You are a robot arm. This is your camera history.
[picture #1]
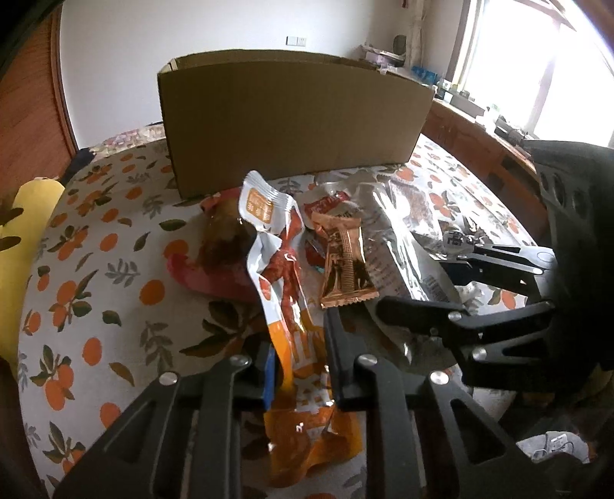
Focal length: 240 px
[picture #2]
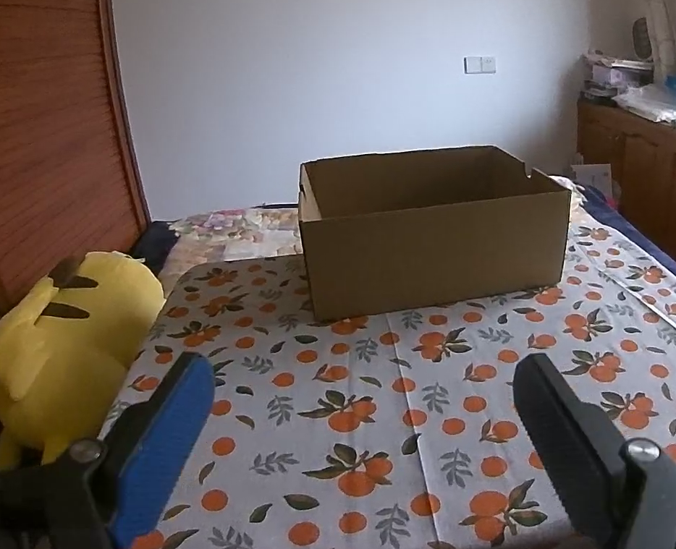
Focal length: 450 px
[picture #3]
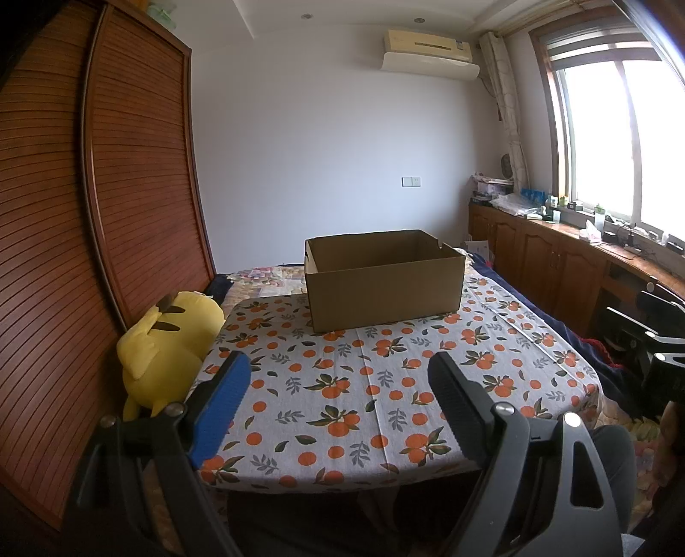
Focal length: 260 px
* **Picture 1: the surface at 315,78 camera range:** 15.7 cm
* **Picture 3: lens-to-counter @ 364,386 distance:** 36.1 cm
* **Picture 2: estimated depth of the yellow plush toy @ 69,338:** 60.2 cm
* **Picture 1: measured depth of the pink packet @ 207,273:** 13.2 cm
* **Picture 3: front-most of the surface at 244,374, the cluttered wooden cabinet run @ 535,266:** the surface at 244,374
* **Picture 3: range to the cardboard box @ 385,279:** 46.0 cm
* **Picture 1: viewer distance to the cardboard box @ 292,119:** 18.4 cm
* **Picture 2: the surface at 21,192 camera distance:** 72.0 cm
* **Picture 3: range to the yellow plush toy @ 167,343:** 56.8 cm
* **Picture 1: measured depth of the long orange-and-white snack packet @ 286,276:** 12.3 cm
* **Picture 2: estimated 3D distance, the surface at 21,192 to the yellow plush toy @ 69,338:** 35.9 cm
